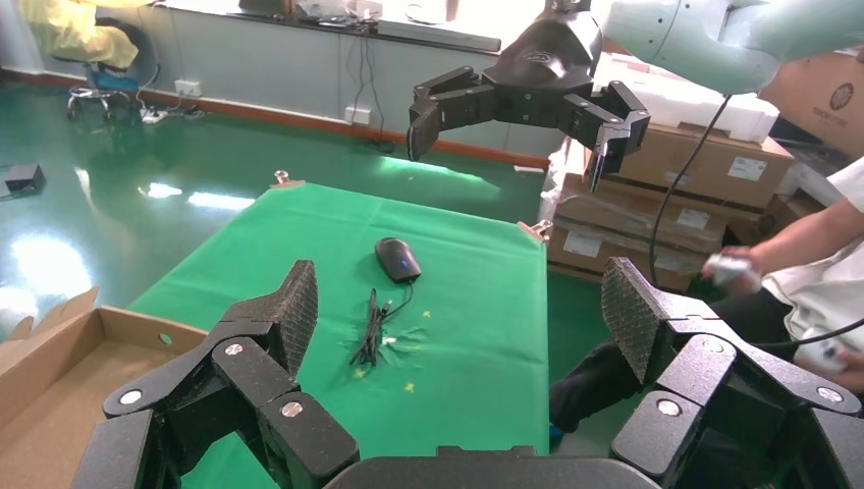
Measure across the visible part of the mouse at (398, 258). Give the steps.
Real span ≈ 6.0 cm
Edges: (382, 267), (413, 251)
Span in pixels = √((413 − 382)² + (267 − 251)²) = 35 px
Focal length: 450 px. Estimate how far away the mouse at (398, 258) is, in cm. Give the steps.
Distance from the camera = focal length × real span ÷ span in pixels = 450 × 6.0 ÷ 35 = 77.1 cm
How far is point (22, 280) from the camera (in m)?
1.67
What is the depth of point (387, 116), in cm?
295.1
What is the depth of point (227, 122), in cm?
309.0
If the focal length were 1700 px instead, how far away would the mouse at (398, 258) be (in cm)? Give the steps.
Distance from the camera = focal length × real span ÷ span in pixels = 1700 × 6.0 ÷ 35 = 291.4 cm
